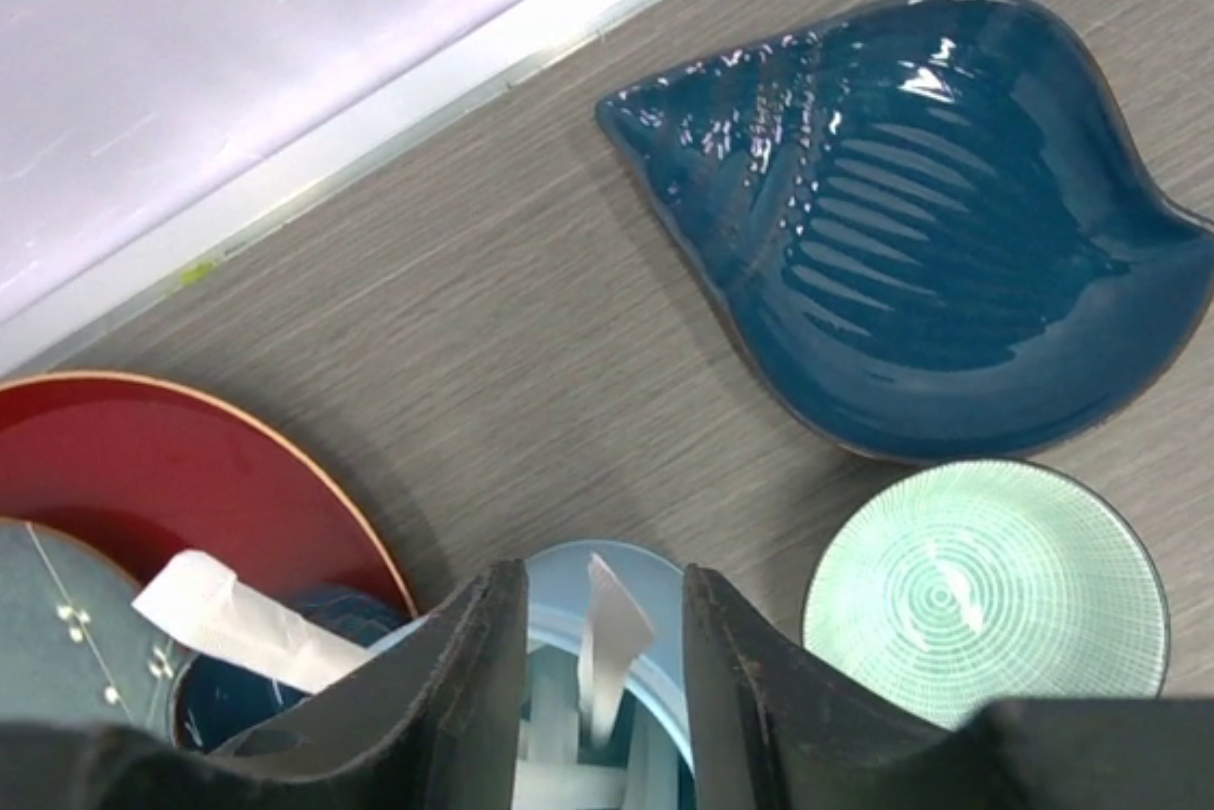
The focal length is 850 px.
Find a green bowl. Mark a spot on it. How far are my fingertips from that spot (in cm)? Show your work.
Where the fingertips would meet: pixel (601, 579), depth ≈ 14.9 cm
Green bowl: pixel (987, 579), depth ≈ 29.5 cm
Ahead = object depth - fingertip depth = 29.5 - 14.9 = 14.6 cm
Right of the fingertips ≈ 13.1 cm
Down from the fingertips ≈ 1.8 cm
Distance = sqrt(ahead^2 + right^2 + down^2) = sqrt(14.6^2 + 13.1^2 + 1.8^2) = 19.7 cm
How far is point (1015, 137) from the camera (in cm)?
29.4
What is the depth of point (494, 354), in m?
0.34
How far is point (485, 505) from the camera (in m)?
0.34
